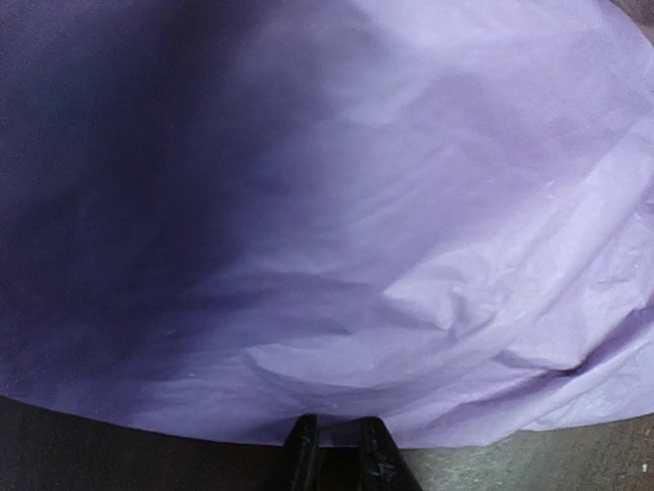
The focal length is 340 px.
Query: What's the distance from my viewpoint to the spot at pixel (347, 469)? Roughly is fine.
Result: Maybe 9 cm.
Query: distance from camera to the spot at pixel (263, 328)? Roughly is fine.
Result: It's 9 cm away.
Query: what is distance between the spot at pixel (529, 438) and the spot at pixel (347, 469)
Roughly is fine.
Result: approx 6 cm
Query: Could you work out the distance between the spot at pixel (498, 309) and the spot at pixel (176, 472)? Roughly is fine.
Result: It comes to 12 cm.
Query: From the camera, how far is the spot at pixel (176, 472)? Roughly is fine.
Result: Roughly 9 cm from the viewpoint.
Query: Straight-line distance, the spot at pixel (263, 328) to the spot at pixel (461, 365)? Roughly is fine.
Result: My estimate is 5 cm.
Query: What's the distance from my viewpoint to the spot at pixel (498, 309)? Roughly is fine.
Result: Maybe 8 cm.
